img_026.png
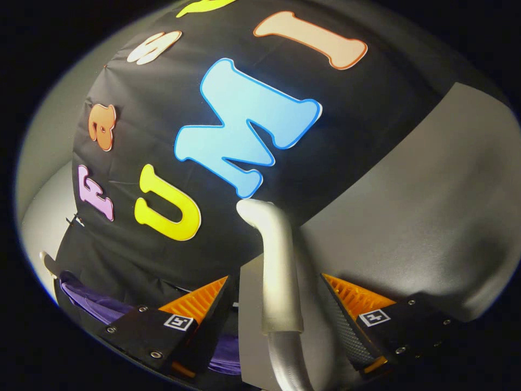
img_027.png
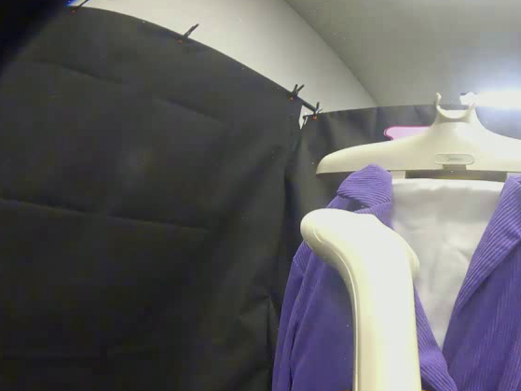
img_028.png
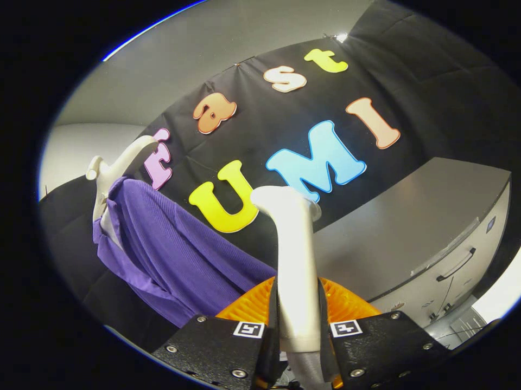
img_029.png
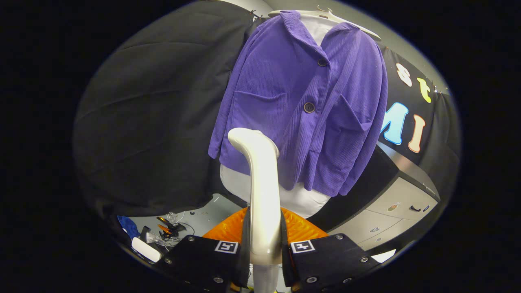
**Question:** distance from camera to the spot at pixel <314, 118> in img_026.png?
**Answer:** ~35.8 cm.

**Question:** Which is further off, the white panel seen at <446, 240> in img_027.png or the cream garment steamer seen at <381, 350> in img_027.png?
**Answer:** The white panel.

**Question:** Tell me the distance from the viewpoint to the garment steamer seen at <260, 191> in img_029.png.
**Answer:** ~12.0 cm.

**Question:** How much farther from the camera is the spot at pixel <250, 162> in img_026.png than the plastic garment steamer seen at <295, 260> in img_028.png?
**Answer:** 33.6 cm.

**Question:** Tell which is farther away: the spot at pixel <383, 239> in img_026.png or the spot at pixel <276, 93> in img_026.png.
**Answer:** The spot at pixel <276, 93> in img_026.png.

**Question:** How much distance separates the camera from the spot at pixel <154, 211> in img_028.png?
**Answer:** ~26.5 cm.

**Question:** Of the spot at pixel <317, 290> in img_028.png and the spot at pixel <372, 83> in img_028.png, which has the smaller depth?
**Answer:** The spot at pixel <317, 290> in img_028.png.

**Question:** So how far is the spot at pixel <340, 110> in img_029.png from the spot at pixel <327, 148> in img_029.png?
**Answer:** ~9.4 cm.

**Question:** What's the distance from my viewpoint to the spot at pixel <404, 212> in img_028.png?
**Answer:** ~31.3 cm.

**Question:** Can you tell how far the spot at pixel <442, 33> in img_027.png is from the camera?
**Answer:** ~180.1 cm.

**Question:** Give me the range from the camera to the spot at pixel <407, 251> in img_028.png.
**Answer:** ~22.3 cm.

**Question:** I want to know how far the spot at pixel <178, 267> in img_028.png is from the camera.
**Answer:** ~27.0 cm.

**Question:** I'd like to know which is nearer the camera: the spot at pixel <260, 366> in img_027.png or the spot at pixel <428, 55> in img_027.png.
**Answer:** The spot at pixel <260, 366> in img_027.png.

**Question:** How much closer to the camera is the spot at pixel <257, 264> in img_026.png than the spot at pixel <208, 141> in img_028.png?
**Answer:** 51.0 cm.

